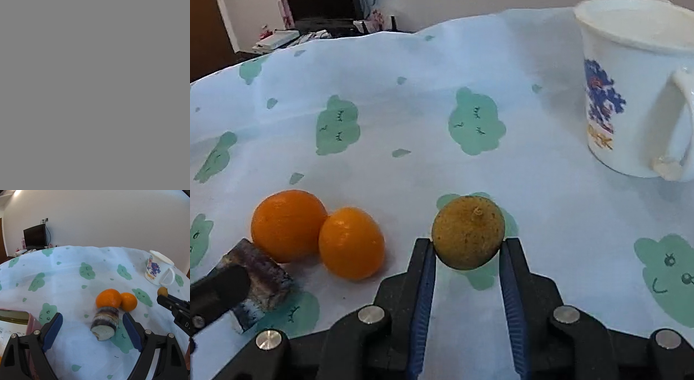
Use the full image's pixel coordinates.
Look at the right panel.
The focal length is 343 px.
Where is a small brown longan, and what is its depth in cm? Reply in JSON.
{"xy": [468, 232], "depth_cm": 11.3}
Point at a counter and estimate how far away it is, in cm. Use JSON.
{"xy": [572, 223], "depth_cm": 18.3}
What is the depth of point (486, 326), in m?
0.143
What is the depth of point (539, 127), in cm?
25.8
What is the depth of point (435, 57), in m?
0.289
